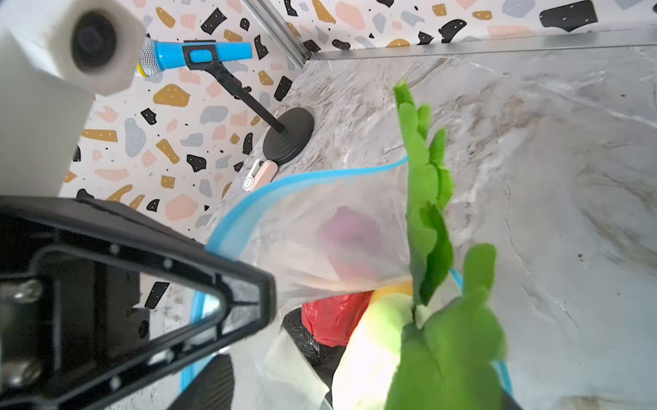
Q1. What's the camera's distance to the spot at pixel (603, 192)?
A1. 27 cm.

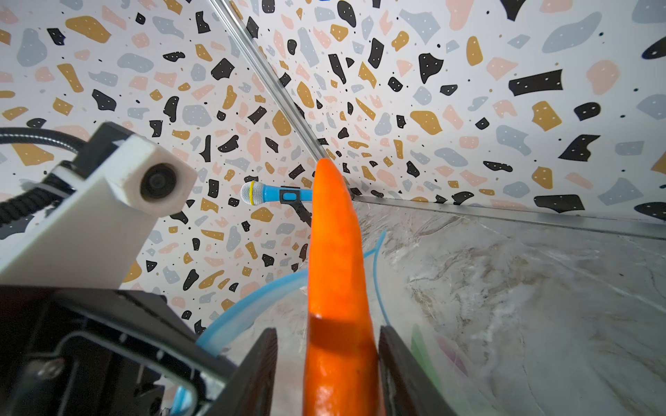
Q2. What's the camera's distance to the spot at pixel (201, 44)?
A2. 57 cm.

